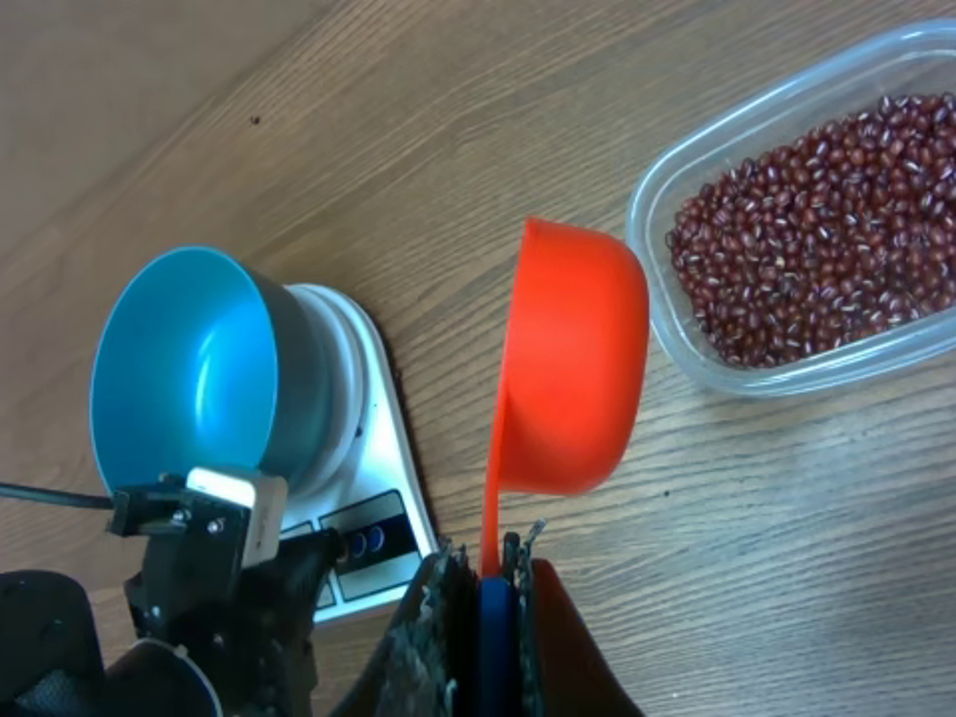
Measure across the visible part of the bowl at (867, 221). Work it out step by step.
True span ≈ 12.2 cm
Endpoints: (800, 72), (929, 355)
Span in pixels = √((929 - 800)² + (355 - 72)²) = 311 px
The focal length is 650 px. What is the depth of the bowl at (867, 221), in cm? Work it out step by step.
Distance from the camera = focal length × true span / span in pixels = 650 × 12.2 / 311 = 25.5 cm
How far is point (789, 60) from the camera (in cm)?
33.2
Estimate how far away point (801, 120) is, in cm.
27.4
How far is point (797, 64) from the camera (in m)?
0.33
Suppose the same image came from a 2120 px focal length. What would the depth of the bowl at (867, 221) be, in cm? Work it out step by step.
Distance from the camera = focal length × true span / span in pixels = 2120 × 12.2 / 311 = 83.2 cm
